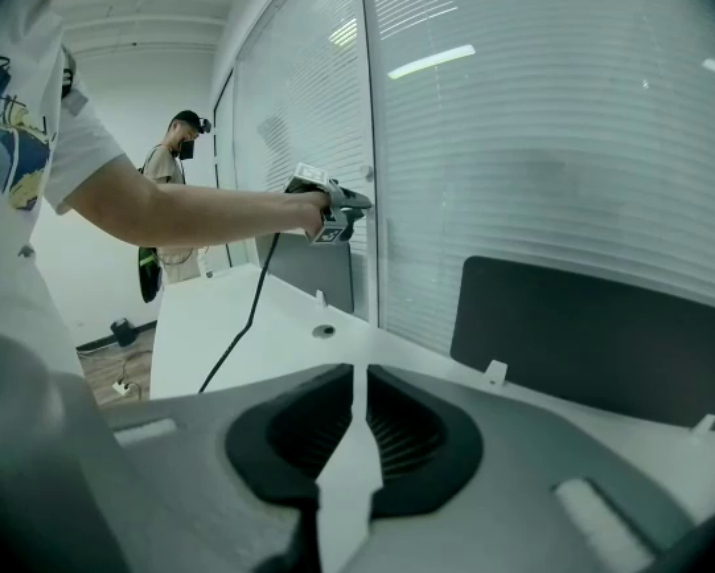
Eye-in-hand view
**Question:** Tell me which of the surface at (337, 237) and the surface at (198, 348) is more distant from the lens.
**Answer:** The surface at (198, 348).

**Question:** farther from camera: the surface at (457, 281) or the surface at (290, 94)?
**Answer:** The surface at (290, 94).

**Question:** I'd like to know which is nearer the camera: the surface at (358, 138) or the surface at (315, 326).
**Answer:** The surface at (358, 138).

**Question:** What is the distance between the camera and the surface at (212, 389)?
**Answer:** 0.372 m.

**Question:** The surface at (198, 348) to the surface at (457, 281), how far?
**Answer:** 0.714 m.

